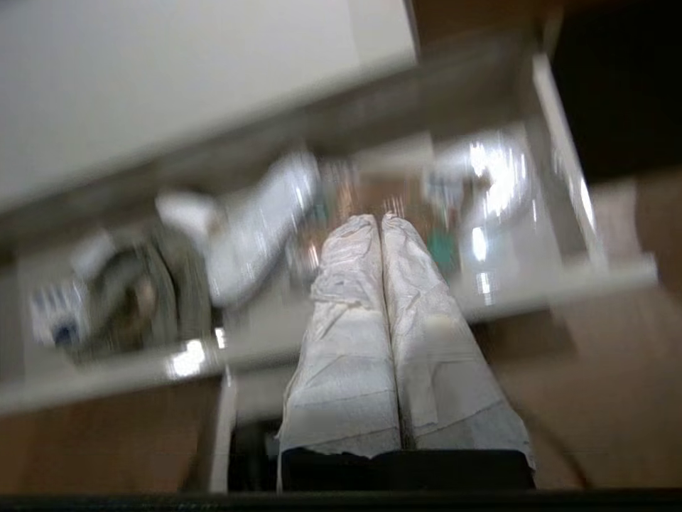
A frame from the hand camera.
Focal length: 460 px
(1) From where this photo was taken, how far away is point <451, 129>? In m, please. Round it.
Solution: 0.69 metres
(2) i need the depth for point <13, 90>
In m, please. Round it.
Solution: 0.67 metres
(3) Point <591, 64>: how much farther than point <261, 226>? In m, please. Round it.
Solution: 0.34 metres
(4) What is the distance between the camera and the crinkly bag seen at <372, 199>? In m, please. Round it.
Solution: 0.65 metres
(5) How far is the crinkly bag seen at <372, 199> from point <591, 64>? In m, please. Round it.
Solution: 0.76 metres
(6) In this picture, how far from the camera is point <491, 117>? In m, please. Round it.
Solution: 0.68 metres
